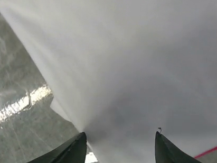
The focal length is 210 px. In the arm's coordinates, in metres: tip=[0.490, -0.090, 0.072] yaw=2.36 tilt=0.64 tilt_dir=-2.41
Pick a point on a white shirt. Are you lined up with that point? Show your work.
White shirt: at (165, 61)
Where the gripper would land, going straight down: (119, 122)
Error right in the image: about 0.038 m
Error up in the image: about 0.054 m
Image right, in the arm's axes = (cos(yaw), sin(yaw)) = (cos(2.36), sin(2.36)) = (-0.710, 0.704)
Image up, in the arm's axes = (-sin(yaw), cos(yaw)) = (-0.704, -0.710)
Move = error right * image right + error up * image up = 0.038 * (-0.710, 0.704) + 0.054 * (-0.704, -0.710) = (-0.065, -0.012) m
Goal = tip + move = (0.490, -0.090) + (-0.065, -0.012) = (0.425, -0.102) m
Length of the move = sqrt((-0.065)^2 + (-0.012)^2) = 0.066 m
Lined up (within 0.02 m)? 0.066 >= 0.02, so no
